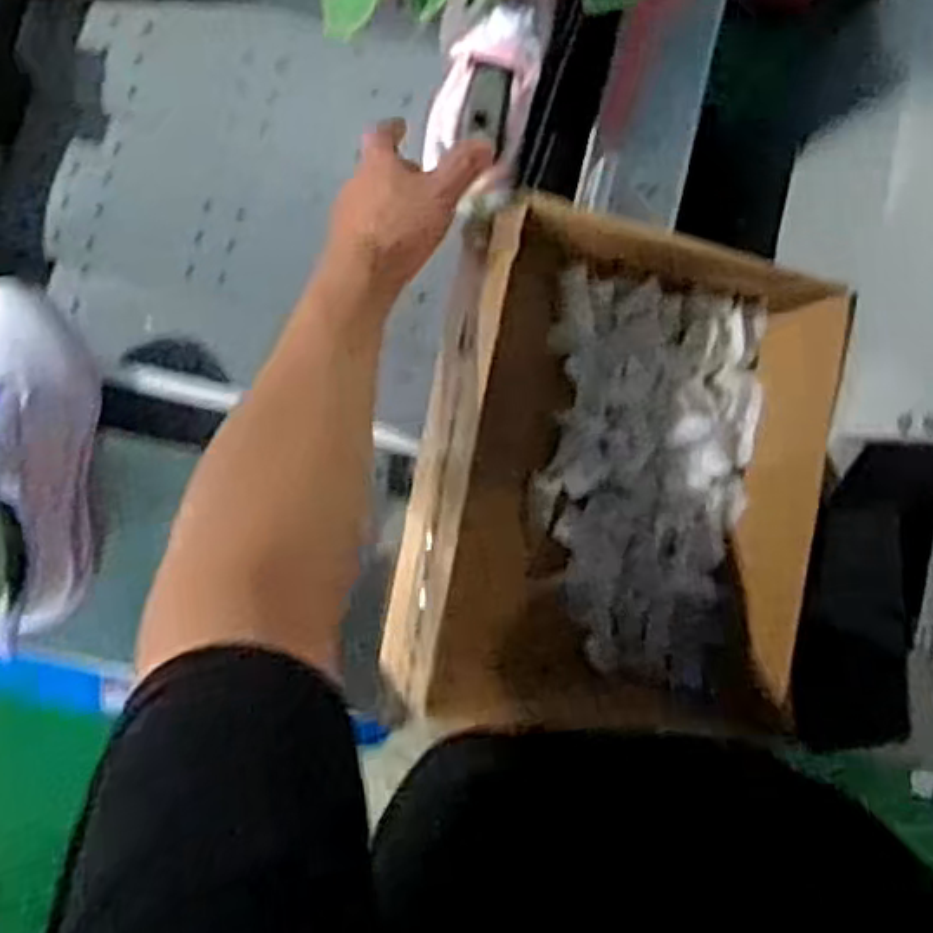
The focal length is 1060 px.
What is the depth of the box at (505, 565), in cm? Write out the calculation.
Endpoints: (650, 225), (572, 728)
Real size ≈ 34.6 cm
Size in pixels = √((650 - 572)² + (728 - 225)²) = 509 px
Depth = focal length · real size / size in pixels = 1060 · 34.6 / 509 = 72.1 cm
